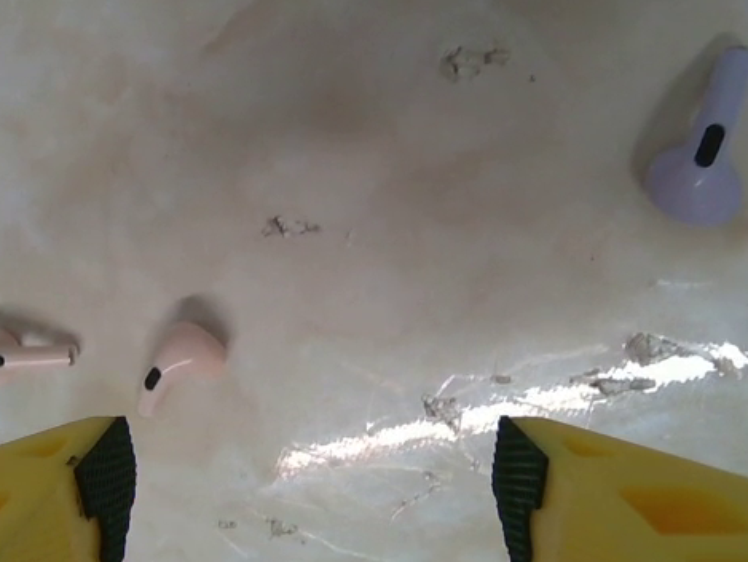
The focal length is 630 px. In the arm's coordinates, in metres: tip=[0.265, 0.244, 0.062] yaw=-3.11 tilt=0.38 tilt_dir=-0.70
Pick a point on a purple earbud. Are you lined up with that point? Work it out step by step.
Purple earbud: at (699, 150)
Spot straight below the gripper: (380, 318)
Gap right in the picture ≈ 0.057 m
Gap up in the picture ≈ 0.041 m
Picture right, in the arm's axes = (cos(yaw), sin(yaw)) = (cos(-3.11), sin(-3.11)) = (-1.000, -0.032)
Picture up, in the arm's axes = (-sin(yaw), cos(yaw)) = (0.032, -1.000)
Move = gap right × picture right + gap up × picture up = 0.057 × (-1.000, -0.032) + 0.041 × (0.032, -1.000) = (-0.056, -0.043) m
New position = tip + move = (0.265, 0.244) + (-0.056, -0.043) = (0.209, 0.201) m
Distance to move = √((-0.056)² + (-0.043)²) = 0.071 m
Lined up (within 0.02 m)? 0.071 ≥ 0.02, so no
